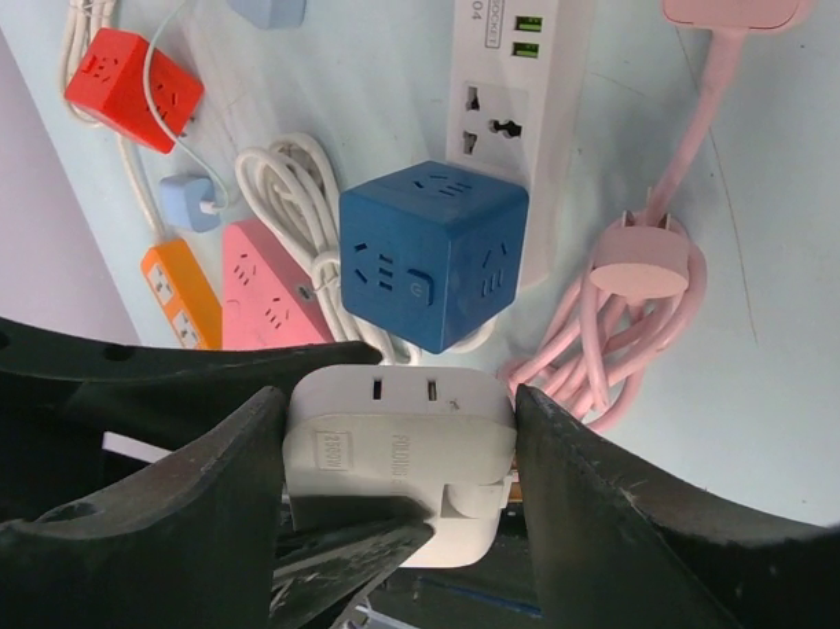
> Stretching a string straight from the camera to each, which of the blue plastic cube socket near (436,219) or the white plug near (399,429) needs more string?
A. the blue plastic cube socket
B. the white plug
A
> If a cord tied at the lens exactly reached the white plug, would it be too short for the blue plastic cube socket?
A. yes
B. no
A
